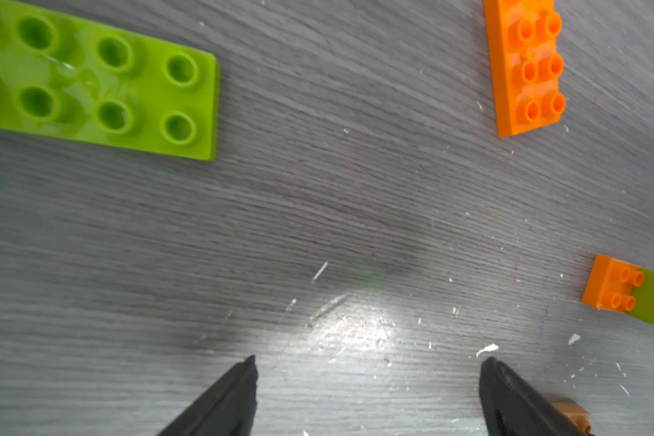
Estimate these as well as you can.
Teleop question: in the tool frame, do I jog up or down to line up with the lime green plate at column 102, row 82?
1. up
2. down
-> 1.
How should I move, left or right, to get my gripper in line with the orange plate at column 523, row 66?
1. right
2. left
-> 1.
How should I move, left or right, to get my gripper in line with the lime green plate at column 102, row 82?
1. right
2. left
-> 2.
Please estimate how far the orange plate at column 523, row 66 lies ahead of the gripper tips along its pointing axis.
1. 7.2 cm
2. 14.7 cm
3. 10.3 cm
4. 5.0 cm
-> 1.
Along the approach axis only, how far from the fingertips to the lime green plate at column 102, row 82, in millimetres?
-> 23 mm
